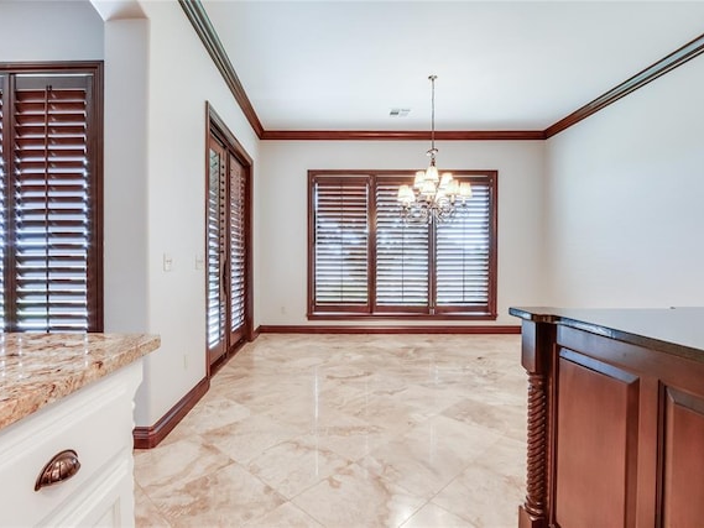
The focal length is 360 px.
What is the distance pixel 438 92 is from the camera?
13.8 feet

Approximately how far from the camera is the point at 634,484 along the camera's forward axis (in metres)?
1.05

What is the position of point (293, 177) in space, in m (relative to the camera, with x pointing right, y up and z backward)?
(-0.90, 1.33, -5.53)

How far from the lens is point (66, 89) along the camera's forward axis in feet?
7.51

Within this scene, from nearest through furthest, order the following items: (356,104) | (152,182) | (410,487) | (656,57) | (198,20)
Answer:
(410,487)
(152,182)
(198,20)
(656,57)
(356,104)

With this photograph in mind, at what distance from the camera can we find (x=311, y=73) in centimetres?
379

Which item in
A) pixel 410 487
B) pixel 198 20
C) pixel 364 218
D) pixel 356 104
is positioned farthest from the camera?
pixel 364 218

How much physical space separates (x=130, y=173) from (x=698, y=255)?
455cm

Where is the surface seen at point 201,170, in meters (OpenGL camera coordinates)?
(-1.28, 0.80, -3.04)

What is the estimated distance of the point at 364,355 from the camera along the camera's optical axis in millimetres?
4435

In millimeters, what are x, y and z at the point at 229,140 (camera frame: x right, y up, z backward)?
(-1322, 1333, -3875)

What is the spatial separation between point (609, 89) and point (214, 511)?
5.34 meters

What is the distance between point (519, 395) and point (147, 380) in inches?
115

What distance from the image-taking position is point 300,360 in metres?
4.19

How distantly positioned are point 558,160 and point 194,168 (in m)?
4.91

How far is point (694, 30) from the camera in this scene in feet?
10.0

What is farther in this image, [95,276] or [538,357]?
[95,276]

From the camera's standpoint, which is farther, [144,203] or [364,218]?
[364,218]

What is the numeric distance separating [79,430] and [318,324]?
16.1 feet

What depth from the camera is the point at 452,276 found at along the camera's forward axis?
562 cm

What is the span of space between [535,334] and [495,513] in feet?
3.09

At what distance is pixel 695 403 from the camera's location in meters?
0.88

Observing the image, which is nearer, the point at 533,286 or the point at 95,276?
the point at 95,276
